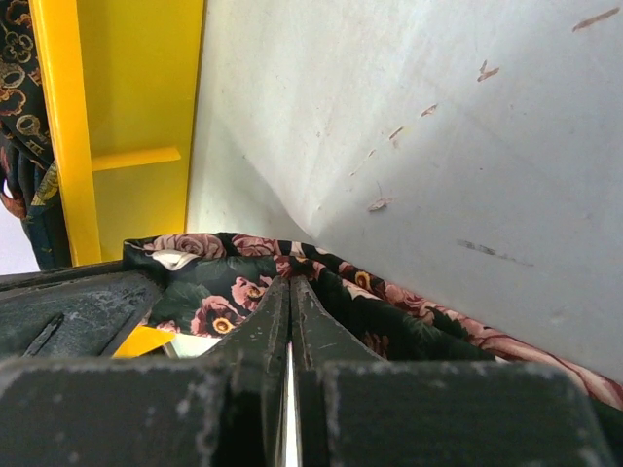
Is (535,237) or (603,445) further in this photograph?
(535,237)

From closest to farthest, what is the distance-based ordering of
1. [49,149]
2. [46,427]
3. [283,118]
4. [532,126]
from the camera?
1. [46,427]
2. [532,126]
3. [283,118]
4. [49,149]

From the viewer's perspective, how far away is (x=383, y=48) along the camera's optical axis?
10.4 cm

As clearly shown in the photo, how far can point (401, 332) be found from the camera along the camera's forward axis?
0.111 m

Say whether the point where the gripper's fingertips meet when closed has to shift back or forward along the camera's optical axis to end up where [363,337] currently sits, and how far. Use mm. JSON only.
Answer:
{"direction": "back", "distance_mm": 28}

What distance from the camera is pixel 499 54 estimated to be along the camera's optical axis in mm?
83

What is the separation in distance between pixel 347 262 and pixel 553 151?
69 mm

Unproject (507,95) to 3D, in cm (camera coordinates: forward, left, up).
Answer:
(8.4, -3.9, 2.7)

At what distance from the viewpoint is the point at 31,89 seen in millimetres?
156

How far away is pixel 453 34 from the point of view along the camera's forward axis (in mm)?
89

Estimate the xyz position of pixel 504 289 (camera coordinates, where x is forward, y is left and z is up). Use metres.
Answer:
(0.095, -0.043, -0.012)

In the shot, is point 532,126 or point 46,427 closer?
point 46,427

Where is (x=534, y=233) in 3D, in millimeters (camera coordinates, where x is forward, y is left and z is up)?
(87, -45, 0)

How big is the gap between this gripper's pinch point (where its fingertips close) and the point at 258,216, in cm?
3.7

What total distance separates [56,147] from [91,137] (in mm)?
14

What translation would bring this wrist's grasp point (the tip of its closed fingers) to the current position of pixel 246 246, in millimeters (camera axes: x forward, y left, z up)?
(1, 16, 13)

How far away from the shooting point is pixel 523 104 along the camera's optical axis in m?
0.082

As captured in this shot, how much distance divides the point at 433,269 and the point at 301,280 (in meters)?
0.044

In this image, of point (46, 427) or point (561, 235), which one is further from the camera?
point (561, 235)

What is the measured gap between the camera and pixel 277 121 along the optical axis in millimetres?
146

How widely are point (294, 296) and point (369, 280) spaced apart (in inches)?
0.91

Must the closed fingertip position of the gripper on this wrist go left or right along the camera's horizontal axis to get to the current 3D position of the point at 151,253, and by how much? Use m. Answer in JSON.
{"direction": "left", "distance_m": 0.051}

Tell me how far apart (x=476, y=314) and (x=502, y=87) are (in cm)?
5.2

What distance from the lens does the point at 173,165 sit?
20.0 centimetres

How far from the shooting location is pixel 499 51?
0.272 feet

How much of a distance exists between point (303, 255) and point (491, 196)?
2.70 inches

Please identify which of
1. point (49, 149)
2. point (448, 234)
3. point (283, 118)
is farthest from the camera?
point (49, 149)
